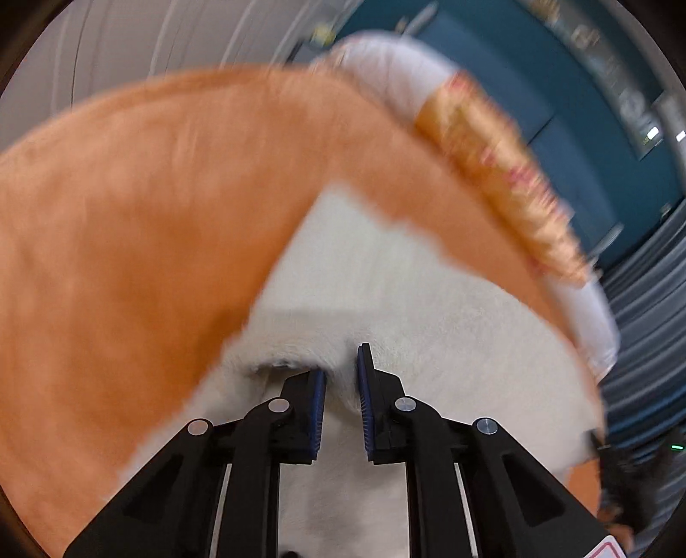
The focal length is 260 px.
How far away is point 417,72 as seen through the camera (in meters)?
0.545

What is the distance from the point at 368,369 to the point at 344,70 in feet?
2.860

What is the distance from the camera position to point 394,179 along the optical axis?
0.386 meters

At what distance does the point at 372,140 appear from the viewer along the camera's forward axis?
17.03 inches

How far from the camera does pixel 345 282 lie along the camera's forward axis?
0.203m

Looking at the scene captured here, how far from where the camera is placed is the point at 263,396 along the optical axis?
12.4 cm

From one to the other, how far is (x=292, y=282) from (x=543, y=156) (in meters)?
1.752

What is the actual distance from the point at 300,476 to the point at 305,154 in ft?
1.015

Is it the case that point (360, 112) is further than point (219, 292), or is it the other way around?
point (360, 112)

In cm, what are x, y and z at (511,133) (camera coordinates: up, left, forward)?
(47.2, -51.2, 58.7)

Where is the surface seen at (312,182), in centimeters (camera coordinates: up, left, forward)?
(11.1, 3.3, 26.2)

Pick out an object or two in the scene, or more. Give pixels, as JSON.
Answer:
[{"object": "cream fleecy garment", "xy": [386, 279]}, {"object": "patterned band", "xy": [492, 171]}, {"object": "teal wall", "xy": [578, 107]}]

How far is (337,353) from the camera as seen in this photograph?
5.01 inches

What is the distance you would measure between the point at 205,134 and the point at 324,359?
24.4cm

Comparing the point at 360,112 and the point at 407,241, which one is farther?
the point at 360,112

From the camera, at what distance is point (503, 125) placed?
0.578 m

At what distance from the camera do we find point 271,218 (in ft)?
0.677

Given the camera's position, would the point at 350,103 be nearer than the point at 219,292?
No
